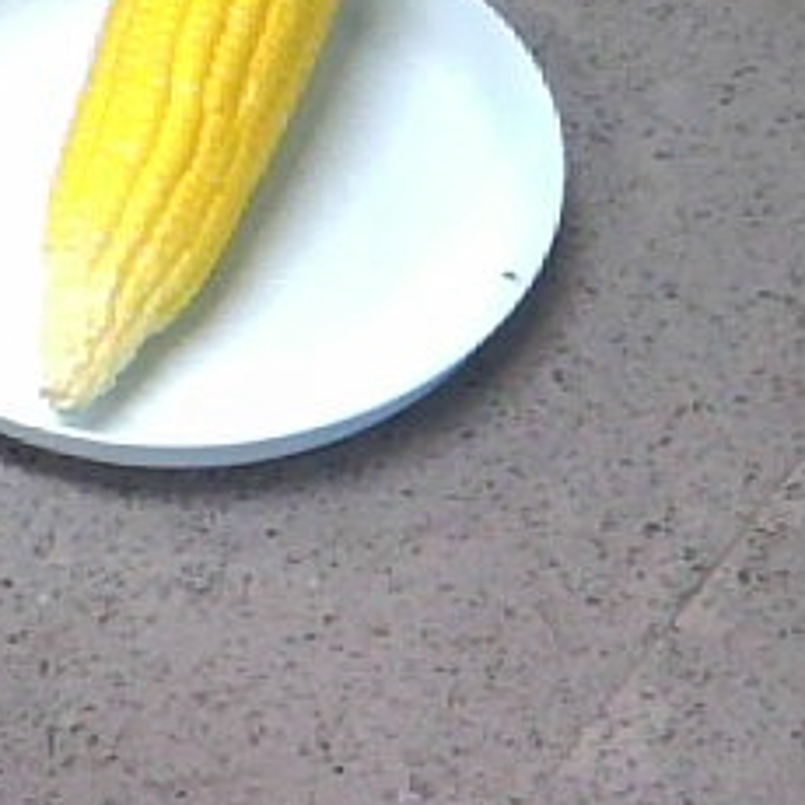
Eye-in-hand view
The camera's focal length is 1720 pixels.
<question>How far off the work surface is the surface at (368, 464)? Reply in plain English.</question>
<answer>Relative to the work surface, the height of the surface at (368, 464) is 0.0 cm.</answer>
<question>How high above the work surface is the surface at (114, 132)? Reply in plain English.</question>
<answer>Relative to the work surface, the height of the surface at (114, 132) is 4.3 cm.</answer>
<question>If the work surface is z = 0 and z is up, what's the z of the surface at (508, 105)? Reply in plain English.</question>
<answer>Relative to the work surface, the height of the surface at (508, 105) is 1.5 cm.</answer>
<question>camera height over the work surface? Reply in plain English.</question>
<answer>The camera is 30.9 cm above the work surface.</answer>
